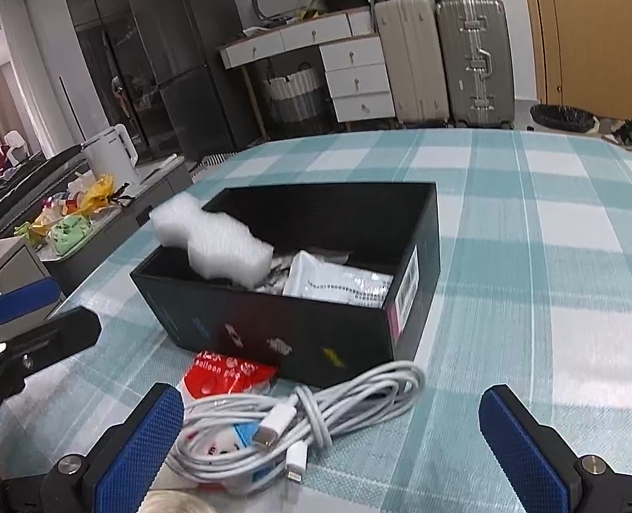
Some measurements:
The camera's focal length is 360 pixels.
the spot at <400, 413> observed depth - 17 cm
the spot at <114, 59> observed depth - 224 cm
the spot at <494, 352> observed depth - 19 cm
